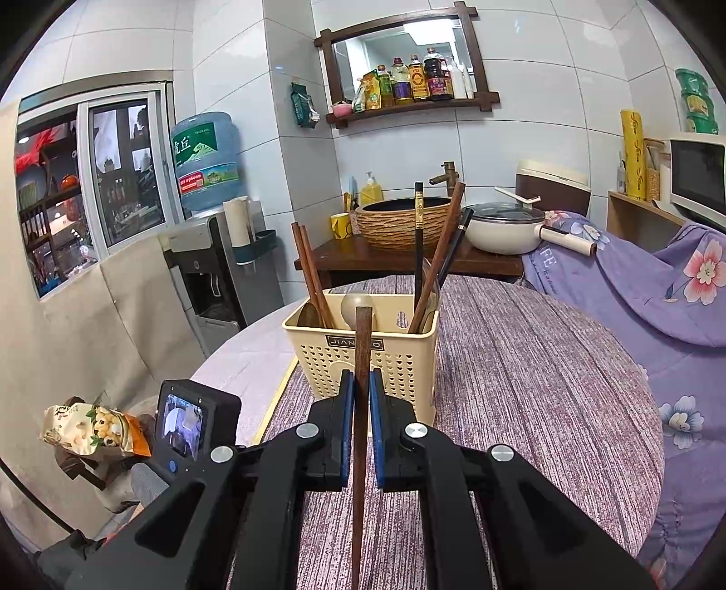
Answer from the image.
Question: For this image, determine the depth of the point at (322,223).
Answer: 118 centimetres

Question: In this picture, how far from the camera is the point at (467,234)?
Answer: 82 centimetres

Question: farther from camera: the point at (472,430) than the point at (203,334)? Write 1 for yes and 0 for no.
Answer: 0

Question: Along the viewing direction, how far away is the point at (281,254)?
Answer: 111 centimetres

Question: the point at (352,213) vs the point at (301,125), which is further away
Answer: the point at (352,213)

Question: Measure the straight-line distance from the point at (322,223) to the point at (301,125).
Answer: 45 centimetres

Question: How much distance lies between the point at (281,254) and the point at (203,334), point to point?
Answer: 53 centimetres

